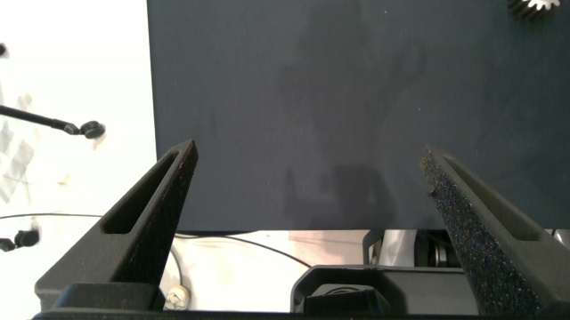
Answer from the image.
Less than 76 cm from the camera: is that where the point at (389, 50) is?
Yes

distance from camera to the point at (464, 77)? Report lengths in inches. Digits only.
12.8

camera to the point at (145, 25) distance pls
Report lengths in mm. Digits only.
422

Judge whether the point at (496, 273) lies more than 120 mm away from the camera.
No

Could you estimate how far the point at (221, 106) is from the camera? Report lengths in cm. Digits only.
38.4

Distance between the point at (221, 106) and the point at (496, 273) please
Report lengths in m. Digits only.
0.353

